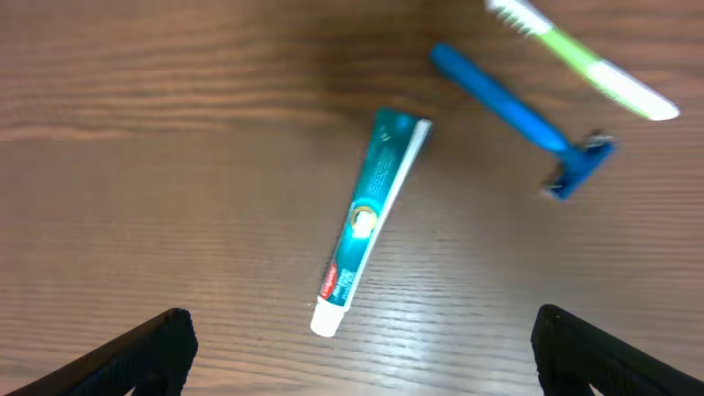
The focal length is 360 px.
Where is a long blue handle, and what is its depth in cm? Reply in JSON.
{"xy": [451, 61], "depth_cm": 20.3}
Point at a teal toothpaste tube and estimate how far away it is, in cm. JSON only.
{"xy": [399, 135], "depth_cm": 21.4}
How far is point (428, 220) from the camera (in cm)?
22.4
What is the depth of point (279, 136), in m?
0.237
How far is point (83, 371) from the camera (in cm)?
6.1
